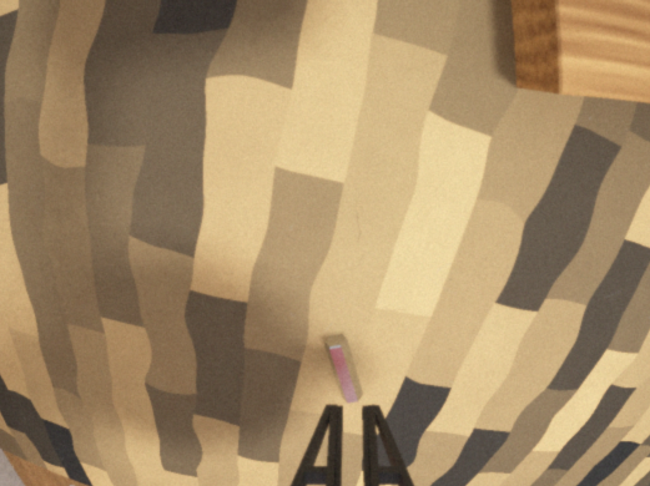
Input: Which of the block at 641,51 and the driver bit at 343,368 has the smaller distance to the fingertips?
Output: Looks like the driver bit.
Input: Give the distance from the end effector fingertips to the spot at pixel 535,64. Answer in mm.
Output: About 119 mm straight-line.
Input: Moving forward 49 mm along where it's aimed, does the hand stay short of the spot at pixel 579,117? (Y/N)
Output: N.
Input: I need the approach-axis distance from the fingertips to the spot at pixel 328,175. Answer in mm.
Output: Estimated 35 mm.
